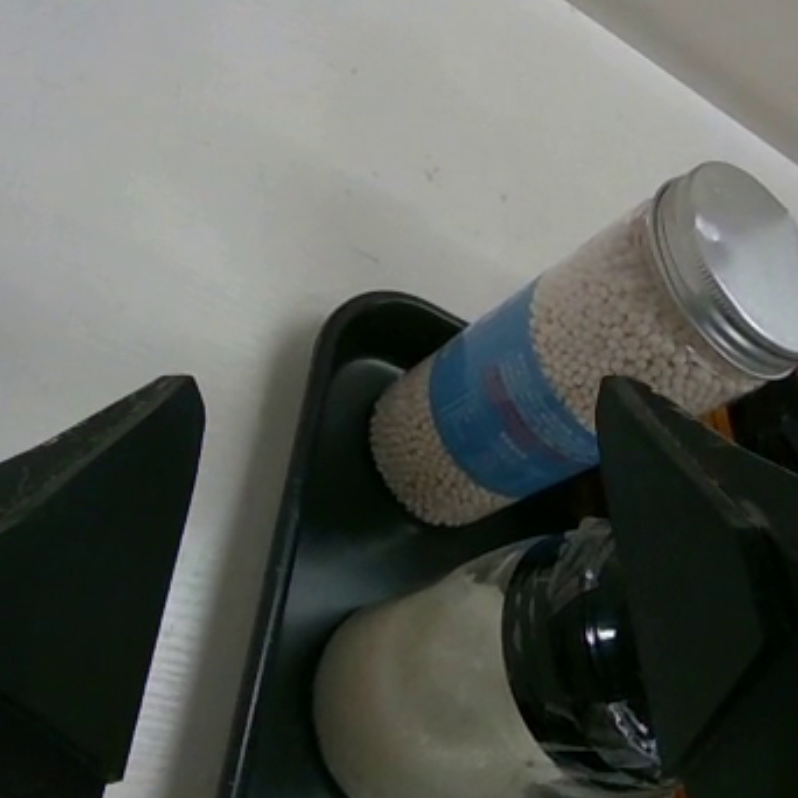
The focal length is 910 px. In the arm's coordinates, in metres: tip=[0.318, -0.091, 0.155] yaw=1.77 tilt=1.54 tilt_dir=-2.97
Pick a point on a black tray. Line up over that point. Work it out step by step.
Black tray: at (344, 551)
Spot straight below the gripper: (92, 622)
Offset right in the picture ≈ 0.076 m
Offset up in the picture ≈ 0.036 m
Picture right, in the arm's axes = (cos(yaw), sin(yaw)) = (cos(1.77), sin(1.77)) = (-0.198, 0.980)
Picture up, in the arm's axes = (-sin(yaw), cos(yaw)) = (-0.980, -0.198)
Move = offset right × picture right + offset up × picture up = 0.076 × (-0.198, 0.980) + 0.036 × (-0.980, -0.198) = (-0.050, 0.067) m
New position = tip + move = (0.318, -0.091) + (-0.050, 0.067) = (0.268, -0.024) m
Distance to move = √((-0.050)² + 0.067²) = 0.084 m
Lined up to begin with (within 0.02 m)? 0.084 ≥ 0.02, so no
